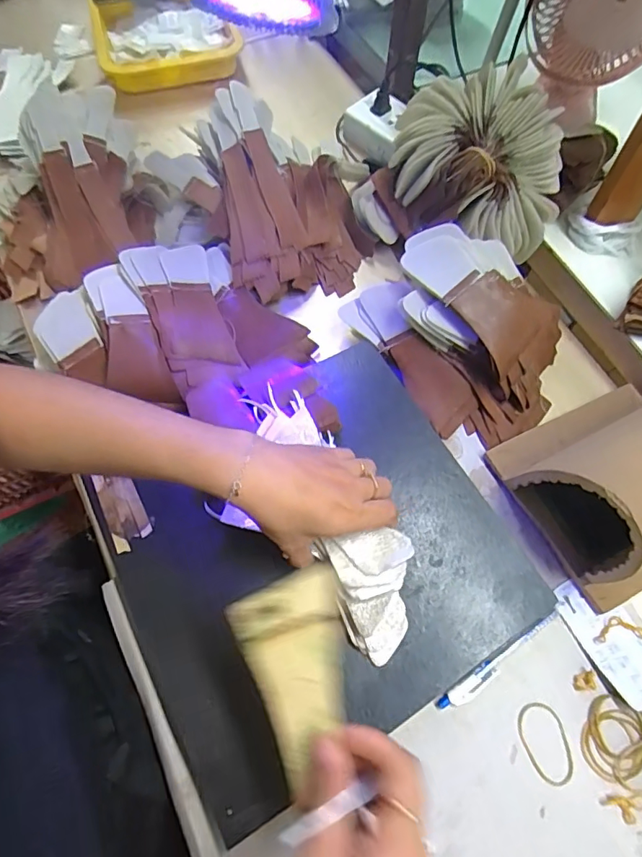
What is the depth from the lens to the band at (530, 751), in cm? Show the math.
Edge pixels: (529, 702), (562, 787)
Physical size across the line of sight ≈ 7.1 cm
Size in the image = √((562 − 529)² + (787 − 702)²) = 91 px
Focal length ≈ 490 px
Distance from the camera = focal length × physical size ÷ size in the image = 490 × 7.1 ÷ 91 = 38.2 cm
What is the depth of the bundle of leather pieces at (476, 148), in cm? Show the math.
Edge pixels: (521, 56), (519, 265)
Physical size across the line of sight ≈ 22.0 cm
Size in the image = √((521 − 519)² + (265 − 56)²) = 209 px
Distance from the camera = focal length × physical size ÷ size in the image = 490 × 22.0 ÷ 209 = 51.6 cm
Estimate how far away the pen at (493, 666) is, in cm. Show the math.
Edge pixels: (435, 707), (556, 612)
Physical size across the line of sight ≈ 12.7 cm
Size in the image = √((556 − 435)² + (707 − 612)²) = 154 px
Distance from the camera = focal length × physical size ÷ size in the image = 490 × 12.7 ÷ 154 = 40.4 cm
